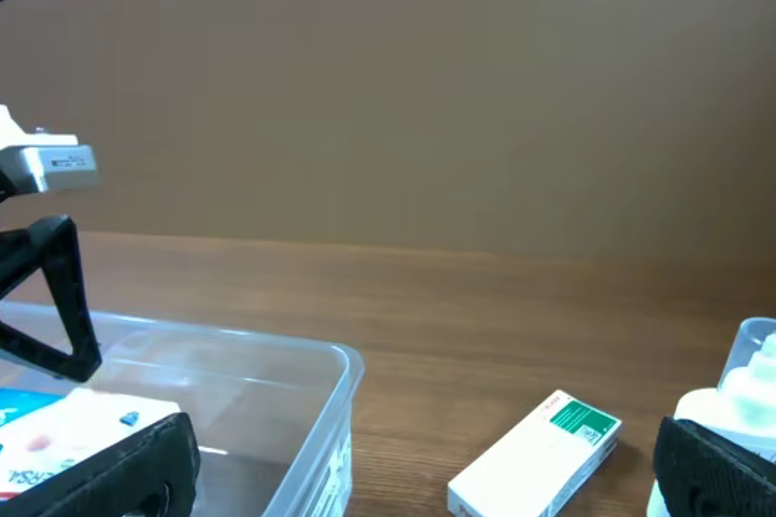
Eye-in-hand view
Input: If the bottle at pixel (x=745, y=410) were pushed to the right in the image, would it end up nearer the photo's centre? Format: JSON
Output: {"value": "no"}
Input: To tow the container at pixel (x=261, y=385) toward the nearer side edge of the picture, do you pull it right? Format: JSON
Output: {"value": "no"}
